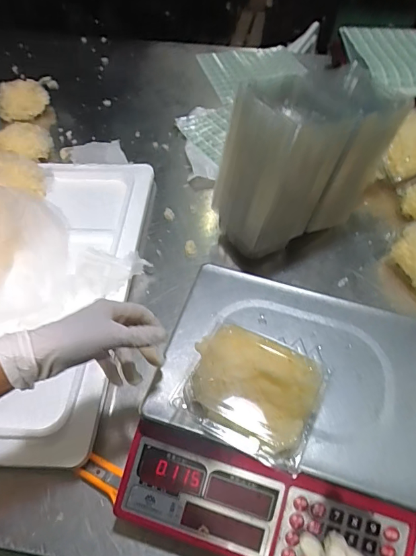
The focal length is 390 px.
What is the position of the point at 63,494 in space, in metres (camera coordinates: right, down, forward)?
(-0.172, 0.257, 0.451)

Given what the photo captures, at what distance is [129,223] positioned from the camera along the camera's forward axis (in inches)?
27.29

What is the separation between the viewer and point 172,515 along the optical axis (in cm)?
39.7

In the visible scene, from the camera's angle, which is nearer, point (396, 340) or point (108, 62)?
point (396, 340)

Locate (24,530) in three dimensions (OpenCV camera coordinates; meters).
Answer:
(-0.207, 0.286, 0.429)

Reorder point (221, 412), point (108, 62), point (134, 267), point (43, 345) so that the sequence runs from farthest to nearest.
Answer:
point (108, 62), point (134, 267), point (221, 412), point (43, 345)

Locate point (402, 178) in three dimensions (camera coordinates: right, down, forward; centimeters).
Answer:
(37.8, -19.3, 75.5)

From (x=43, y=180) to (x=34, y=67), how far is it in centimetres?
49.6

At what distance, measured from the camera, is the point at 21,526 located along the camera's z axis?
1.415 ft

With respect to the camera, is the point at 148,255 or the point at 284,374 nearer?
the point at 284,374

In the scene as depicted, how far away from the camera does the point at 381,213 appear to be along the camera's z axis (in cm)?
79.9

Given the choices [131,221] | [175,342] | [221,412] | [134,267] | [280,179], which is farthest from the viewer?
[131,221]

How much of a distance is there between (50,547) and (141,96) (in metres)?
0.951

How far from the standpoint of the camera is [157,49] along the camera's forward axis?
1.171m

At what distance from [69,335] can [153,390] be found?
0.127 metres

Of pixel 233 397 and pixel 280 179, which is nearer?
pixel 233 397

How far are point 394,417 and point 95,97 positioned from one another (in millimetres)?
1077

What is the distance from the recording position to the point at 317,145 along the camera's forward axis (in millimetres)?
517

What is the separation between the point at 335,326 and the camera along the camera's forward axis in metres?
0.471

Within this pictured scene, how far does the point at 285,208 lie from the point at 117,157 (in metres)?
0.419

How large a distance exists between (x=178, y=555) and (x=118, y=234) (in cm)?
48.0

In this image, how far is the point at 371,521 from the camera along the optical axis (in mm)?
377

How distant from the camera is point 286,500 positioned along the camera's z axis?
1.274ft
